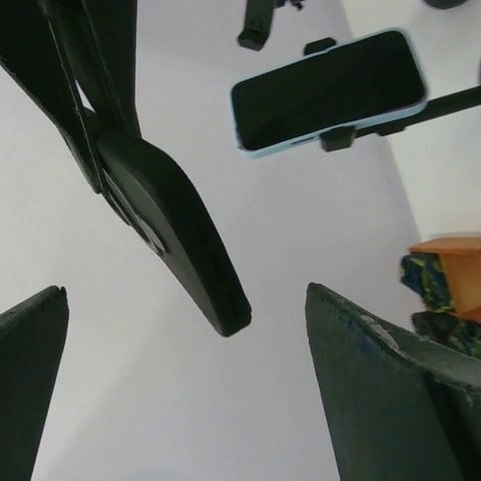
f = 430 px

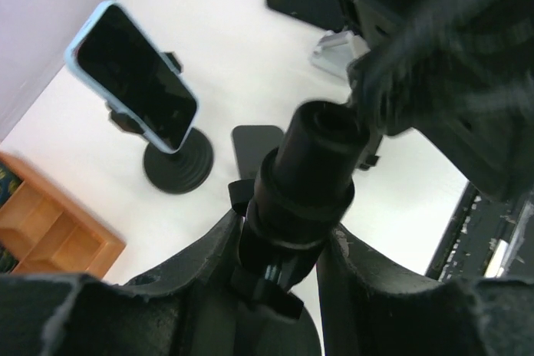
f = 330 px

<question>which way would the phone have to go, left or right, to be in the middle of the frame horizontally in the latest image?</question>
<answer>right</answer>
